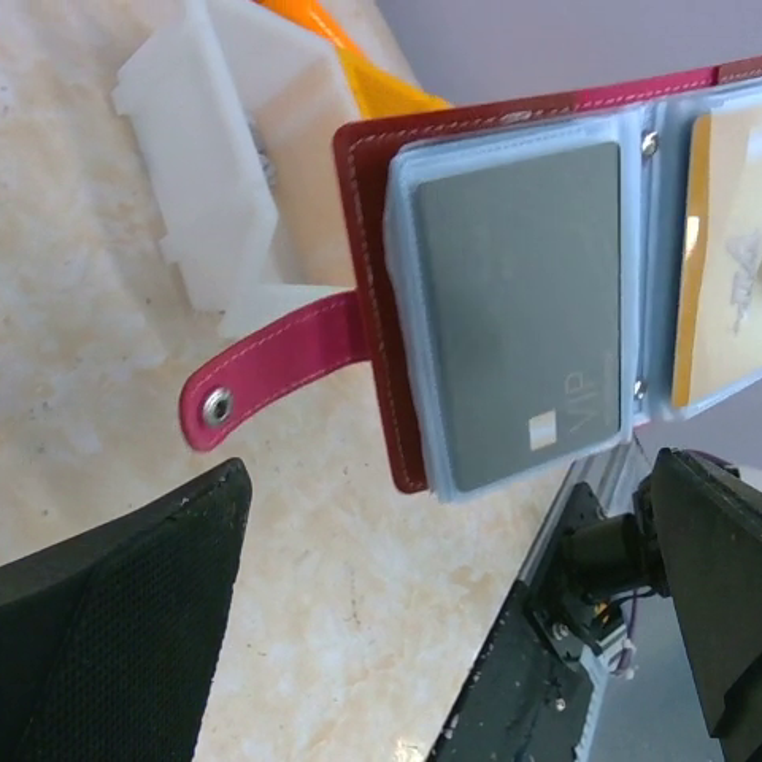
<question>After rotating the image 180 degrees, is the grey card at (516, 221) on the left or right of the tan-yellow card at (754, 142)?</question>
<answer>right</answer>
<question>Would moving the tan-yellow card at (754, 142) rightward in the camera view bring it horizontally closer to the grey card at (516, 221)?</question>
<answer>no</answer>
